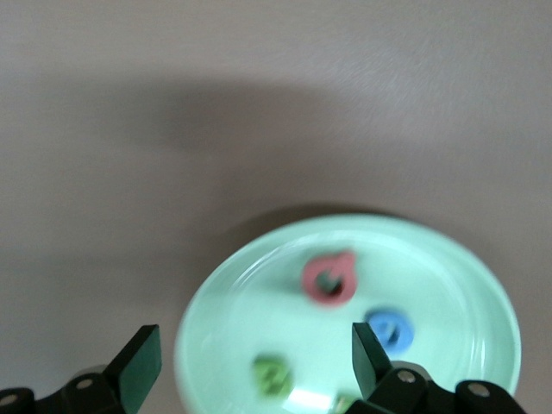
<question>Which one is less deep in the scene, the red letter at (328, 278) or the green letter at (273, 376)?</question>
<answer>The red letter</answer>
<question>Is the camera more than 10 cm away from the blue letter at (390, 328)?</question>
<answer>Yep</answer>
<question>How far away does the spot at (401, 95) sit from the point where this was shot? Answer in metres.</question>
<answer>Around 0.179 m</answer>
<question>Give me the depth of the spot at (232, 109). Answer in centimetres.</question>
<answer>Around 18.7 cm</answer>
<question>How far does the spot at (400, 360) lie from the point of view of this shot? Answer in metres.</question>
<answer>Around 0.222 m</answer>
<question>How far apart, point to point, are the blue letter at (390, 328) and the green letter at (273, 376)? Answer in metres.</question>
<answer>Around 0.088 m</answer>
